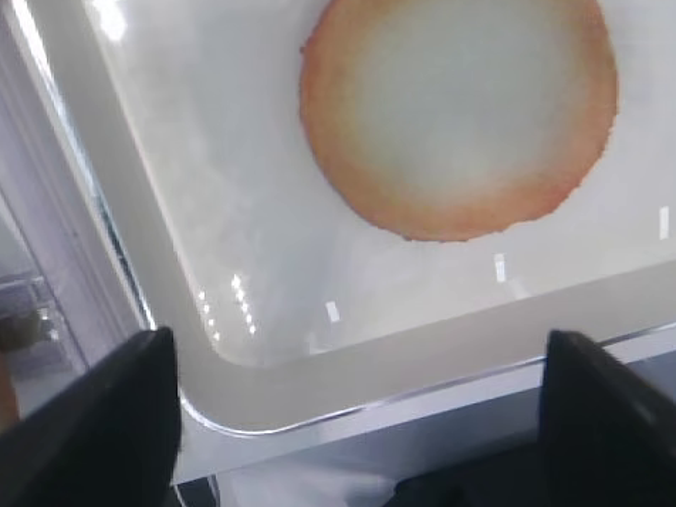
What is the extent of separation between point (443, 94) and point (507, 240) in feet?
0.23

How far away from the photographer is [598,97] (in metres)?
0.20

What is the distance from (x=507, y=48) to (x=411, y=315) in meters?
0.11

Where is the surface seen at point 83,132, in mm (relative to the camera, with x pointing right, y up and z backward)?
(-75, 35, -205)

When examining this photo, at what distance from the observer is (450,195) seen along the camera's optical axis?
0.21 m

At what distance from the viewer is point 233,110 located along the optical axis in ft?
0.69

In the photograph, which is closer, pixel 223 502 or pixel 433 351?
pixel 433 351

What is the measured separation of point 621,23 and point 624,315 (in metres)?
0.10

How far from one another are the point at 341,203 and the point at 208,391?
8.3cm

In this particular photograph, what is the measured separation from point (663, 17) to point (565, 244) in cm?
8.3

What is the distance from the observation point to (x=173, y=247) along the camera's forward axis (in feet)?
0.76

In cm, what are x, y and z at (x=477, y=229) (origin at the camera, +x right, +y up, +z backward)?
(4.5, 0.8, -22.3)

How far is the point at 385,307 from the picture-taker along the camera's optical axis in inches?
10.06

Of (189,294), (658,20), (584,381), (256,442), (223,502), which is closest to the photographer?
(584,381)

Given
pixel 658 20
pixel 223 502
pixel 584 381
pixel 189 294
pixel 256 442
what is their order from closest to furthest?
pixel 584 381 < pixel 658 20 < pixel 189 294 < pixel 256 442 < pixel 223 502

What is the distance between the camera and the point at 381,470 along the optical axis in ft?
1.96

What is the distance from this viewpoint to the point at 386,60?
0.630 feet

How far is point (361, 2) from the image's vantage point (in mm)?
185

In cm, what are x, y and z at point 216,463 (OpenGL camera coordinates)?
(-4.8, -8.2, -28.4)

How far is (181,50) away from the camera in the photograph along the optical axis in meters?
0.20

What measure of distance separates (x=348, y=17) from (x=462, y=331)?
0.410ft

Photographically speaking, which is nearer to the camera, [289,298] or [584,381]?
[584,381]

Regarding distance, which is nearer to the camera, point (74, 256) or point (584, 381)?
point (584, 381)
